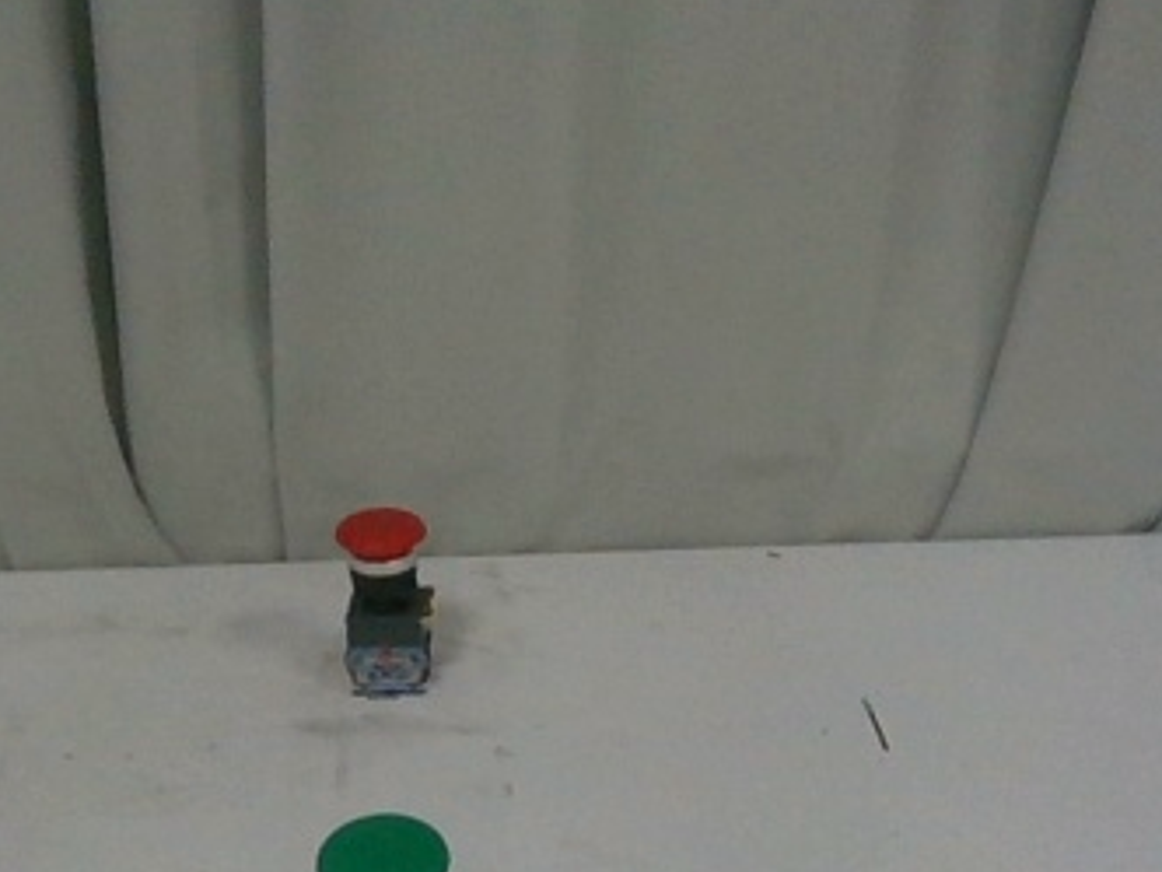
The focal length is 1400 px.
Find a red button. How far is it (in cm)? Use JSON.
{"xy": [379, 537], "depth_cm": 57.8}
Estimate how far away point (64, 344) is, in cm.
62.3
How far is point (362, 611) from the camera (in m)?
0.590
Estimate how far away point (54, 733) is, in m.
0.590
